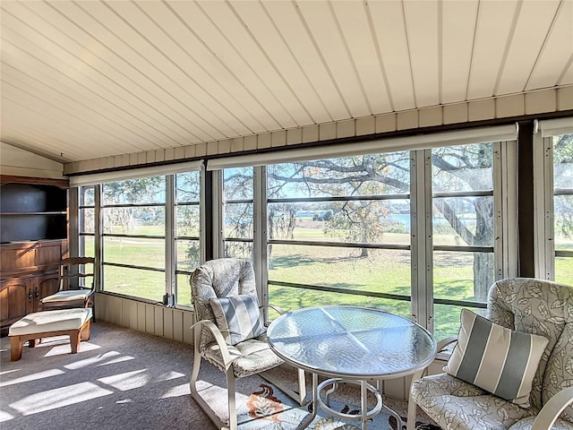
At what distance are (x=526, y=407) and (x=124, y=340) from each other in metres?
4.00

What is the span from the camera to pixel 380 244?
8.93ft

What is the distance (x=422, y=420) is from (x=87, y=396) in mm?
2734

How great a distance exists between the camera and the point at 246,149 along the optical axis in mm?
3234

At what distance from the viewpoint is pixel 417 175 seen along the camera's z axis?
255 centimetres

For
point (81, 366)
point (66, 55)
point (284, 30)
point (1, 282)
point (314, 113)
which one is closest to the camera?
point (284, 30)

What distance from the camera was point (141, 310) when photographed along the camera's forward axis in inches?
163

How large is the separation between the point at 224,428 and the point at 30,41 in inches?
113

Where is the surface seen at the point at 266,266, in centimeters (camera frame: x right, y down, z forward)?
(-22, 57, 329)

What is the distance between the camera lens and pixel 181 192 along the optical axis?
388 centimetres

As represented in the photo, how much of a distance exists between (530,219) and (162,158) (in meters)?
3.82

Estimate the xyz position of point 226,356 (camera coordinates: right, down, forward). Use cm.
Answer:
(-42, 100, 212)

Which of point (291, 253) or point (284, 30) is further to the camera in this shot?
point (291, 253)

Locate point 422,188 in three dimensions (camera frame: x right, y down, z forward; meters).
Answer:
(1.15, -0.22, 2.53)

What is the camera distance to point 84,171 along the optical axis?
4586mm

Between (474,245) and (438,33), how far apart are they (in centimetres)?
159

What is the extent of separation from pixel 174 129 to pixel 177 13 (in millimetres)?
1706

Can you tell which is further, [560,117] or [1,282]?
[1,282]

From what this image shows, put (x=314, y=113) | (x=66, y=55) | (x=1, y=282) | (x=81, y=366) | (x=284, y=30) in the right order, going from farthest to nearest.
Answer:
(x=1, y=282)
(x=81, y=366)
(x=314, y=113)
(x=66, y=55)
(x=284, y=30)

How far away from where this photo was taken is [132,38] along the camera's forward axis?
5.90 feet

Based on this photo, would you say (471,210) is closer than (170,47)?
No

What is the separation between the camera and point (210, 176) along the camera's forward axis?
11.8 ft

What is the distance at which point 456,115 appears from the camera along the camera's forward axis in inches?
91.0
